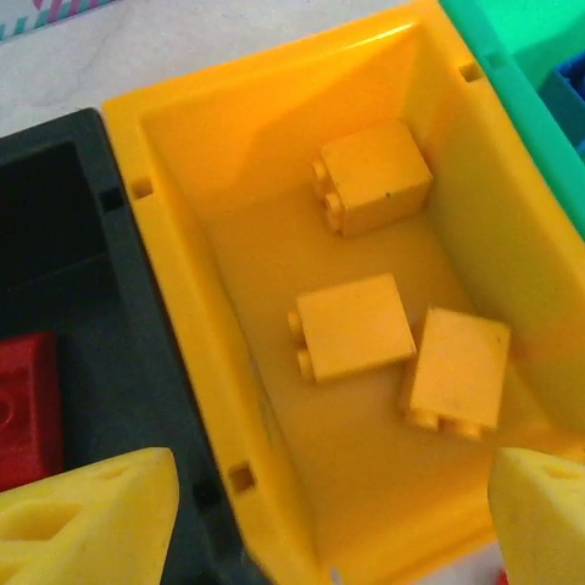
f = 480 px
To reach the yellow bin located at (519, 207), which way would the black bin located at (57, 233) need to slide across the image, right or left?
(1) right
(2) left
Answer: 1
To bring the small red lego located at (1, 416) into line with the stationary gripper, toward which side of the picture should it be moved?
(1) left
(2) right
Answer: 2
The small red lego located at (1, 416) is fixed in place; which horizontal direction should the green bin located at (580, 207) be shifted to reach it?
(1) right
(2) left
Answer: 2
For the small red lego located at (1, 416) to reach the green bin located at (580, 207), which vertical direction in the image does it need to move?
(1) up
(2) down
Answer: 1
In the image, does the small red lego located at (1, 416) appear up or down from the black bin located at (57, 233)?
(1) up
(2) down
Answer: 2
As the frame is displayed, does the yellow bin located at (519, 207) sit down or up from the small red lego located at (1, 416)?
(1) down
(2) up
Answer: 2
